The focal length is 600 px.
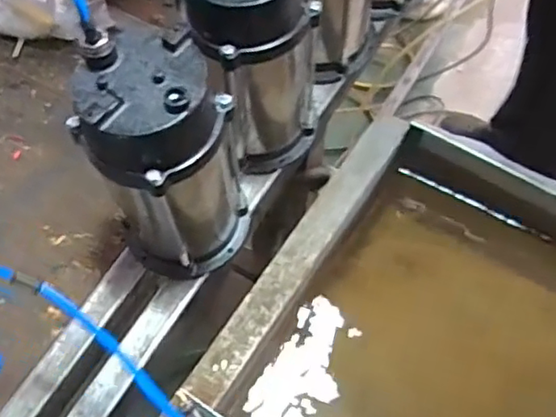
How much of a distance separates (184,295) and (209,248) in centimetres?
5.8

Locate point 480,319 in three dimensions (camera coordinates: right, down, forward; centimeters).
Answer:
(26.0, 14.4, 80.5)

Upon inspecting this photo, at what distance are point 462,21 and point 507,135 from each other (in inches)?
22.43

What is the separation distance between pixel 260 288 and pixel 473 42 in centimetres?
145.5

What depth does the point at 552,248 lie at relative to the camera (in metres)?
0.782

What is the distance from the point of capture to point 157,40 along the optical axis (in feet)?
1.612

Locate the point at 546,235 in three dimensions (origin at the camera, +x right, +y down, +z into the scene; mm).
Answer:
(332, 35, 785)

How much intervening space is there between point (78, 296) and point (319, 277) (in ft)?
1.089

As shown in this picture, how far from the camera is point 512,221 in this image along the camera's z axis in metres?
0.803

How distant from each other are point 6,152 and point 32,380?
299 mm

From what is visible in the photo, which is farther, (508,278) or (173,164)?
(508,278)

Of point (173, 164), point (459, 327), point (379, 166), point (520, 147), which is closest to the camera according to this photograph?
point (173, 164)

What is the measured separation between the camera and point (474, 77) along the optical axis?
1729 mm

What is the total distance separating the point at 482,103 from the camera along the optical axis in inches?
64.17

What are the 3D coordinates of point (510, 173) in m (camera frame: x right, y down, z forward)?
(0.274, -0.041, 0.748)

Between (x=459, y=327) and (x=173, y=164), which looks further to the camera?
(x=459, y=327)

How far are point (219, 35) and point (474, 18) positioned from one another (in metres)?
1.496

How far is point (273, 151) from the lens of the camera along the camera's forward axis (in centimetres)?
71.3

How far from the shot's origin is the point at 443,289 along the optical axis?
82.2cm

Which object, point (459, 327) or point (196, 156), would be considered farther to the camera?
point (459, 327)

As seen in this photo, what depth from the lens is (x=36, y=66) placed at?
31.66 inches

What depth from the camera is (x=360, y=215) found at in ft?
2.741

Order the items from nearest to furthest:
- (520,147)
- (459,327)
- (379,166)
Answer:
(379,166)
(459,327)
(520,147)
